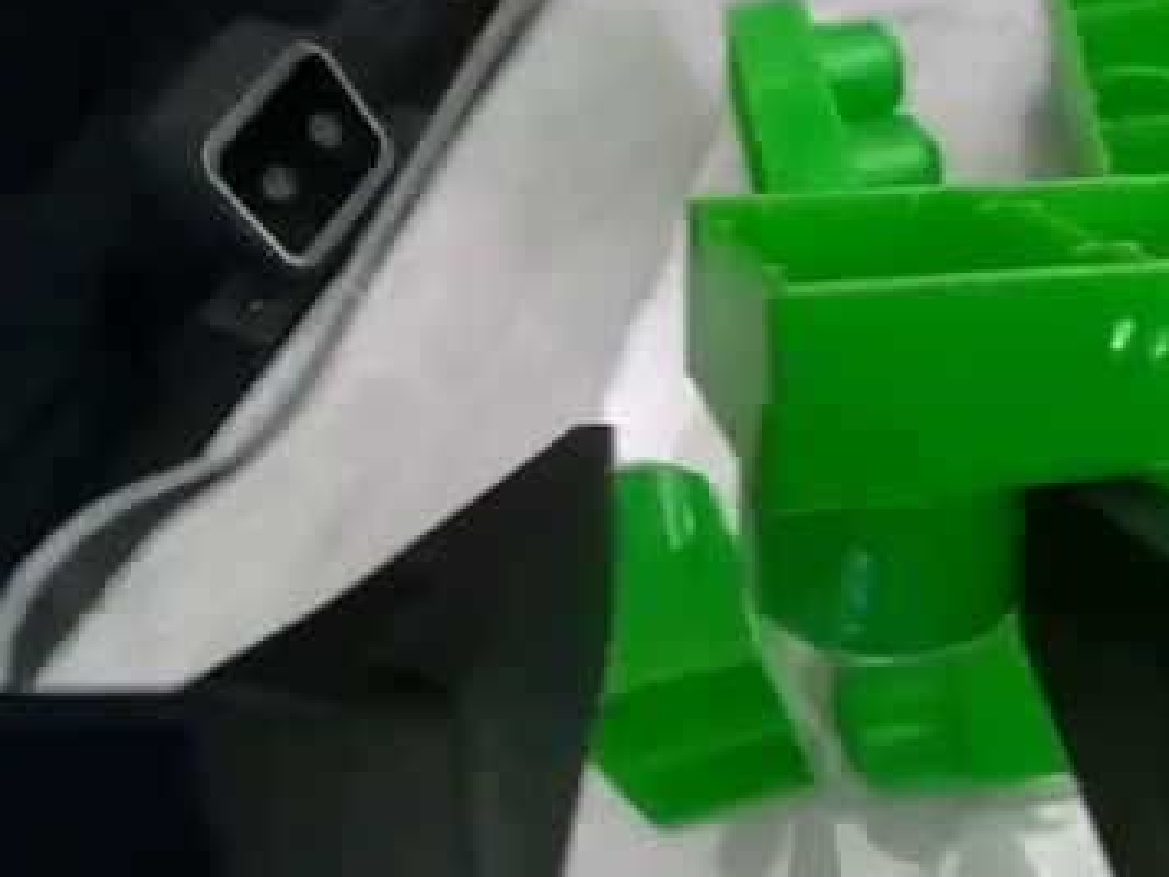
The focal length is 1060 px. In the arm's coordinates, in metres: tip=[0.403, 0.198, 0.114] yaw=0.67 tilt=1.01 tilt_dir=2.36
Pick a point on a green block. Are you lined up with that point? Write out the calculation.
Green block: at (1072, 346)
Going straight down, the gripper lands at: (809, 486)
Error right in the picture ≈ 0.023 m
Error up in the picture ≈ -0.004 m
Picture right, in the arm's axes = (cos(yaw), sin(yaw)) = (cos(0.67), sin(0.67)) = (0.784, 0.621)
Picture up, in the arm's axes = (-sin(yaw), cos(yaw)) = (-0.621, 0.784)
Move = error right * picture right + error up * picture up = 0.023 * (0.784, 0.621) + (-0.004) * (-0.621, 0.784) = (0.021, 0.011) m
New position = tip + move = (0.403, 0.198) + (0.021, 0.011) = (0.424, 0.209) m
Distance to move = sqrt(0.021^2 + 0.011^2) = 0.024 m
Lined up (within 0.02 m)? 0.024 >= 0.02, so no
